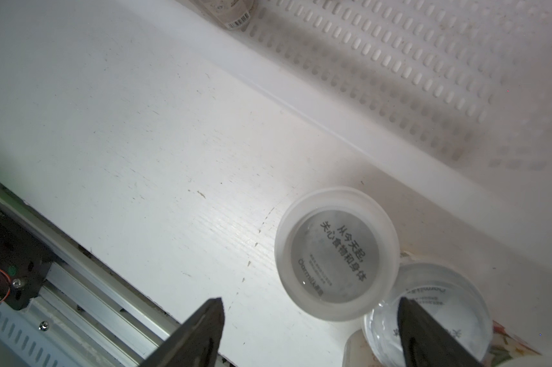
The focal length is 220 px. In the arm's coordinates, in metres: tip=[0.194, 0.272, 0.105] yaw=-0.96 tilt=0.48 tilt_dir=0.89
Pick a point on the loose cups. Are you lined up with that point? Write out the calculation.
Loose cups: pixel (336, 254)
Spot straight below the gripper: (314, 282)
Offset right in the picture ~ 0.012 m
Offset up in the picture ~ 0.015 m
Picture right, in the arm's axes = (cos(yaw), sin(yaw)) = (cos(-0.96), sin(-0.96)) = (0.574, -0.819)
Picture up, in the arm's axes = (-sin(yaw), cos(yaw)) = (0.819, 0.574)
Move = offset right * picture right + offset up * picture up = 0.012 * (0.574, -0.819) + 0.015 * (0.819, 0.574) = (0.019, -0.001) m
Target = tip + move = (0.194, 0.272) + (0.019, -0.001) = (0.213, 0.271) m
Distance to move = sqrt(0.019**2 + (-0.001)**2) = 0.019 m
Lined up (within 0.02 m)? 0.019 < 0.02, so yes
